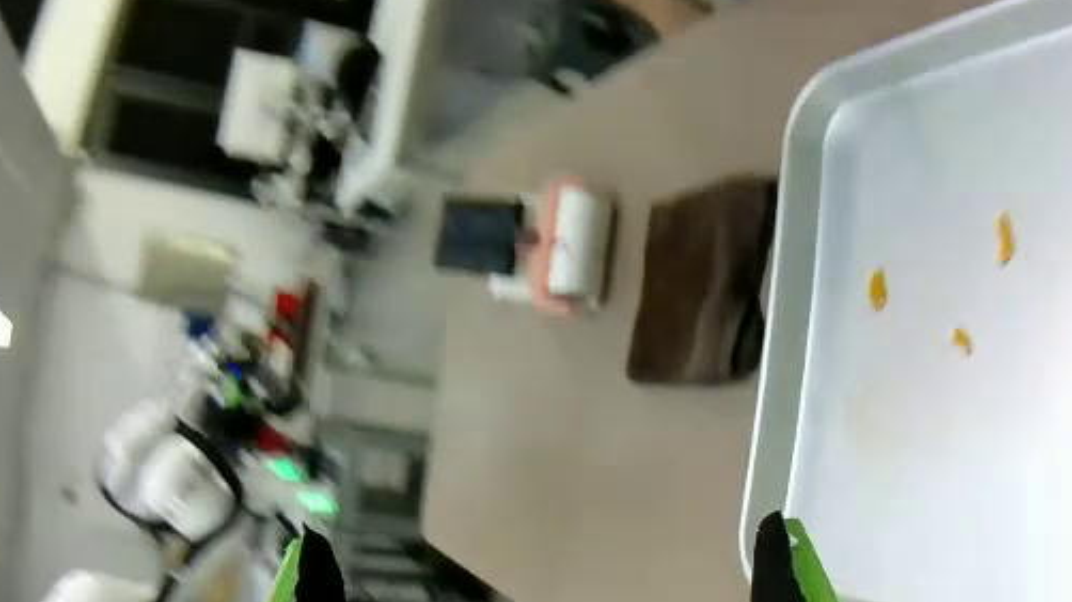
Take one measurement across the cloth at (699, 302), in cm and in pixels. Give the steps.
True span ~ 16.4 cm
Edges: (691, 384), (711, 184)
Apparent span = sqrt((711 - 691)**2 + (384 - 184)**2) = 201 px
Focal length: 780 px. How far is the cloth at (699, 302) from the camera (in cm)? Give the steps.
Distance from the camera = focal length * true span / apparent span = 780 * 16.4 / 201 = 63.6 cm
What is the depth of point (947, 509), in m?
0.380
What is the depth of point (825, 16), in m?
0.538
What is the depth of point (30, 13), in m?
4.685
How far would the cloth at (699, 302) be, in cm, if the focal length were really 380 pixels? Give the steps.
Distance from the camera = focal length * true span / apparent span = 380 * 16.4 / 201 = 31.0 cm
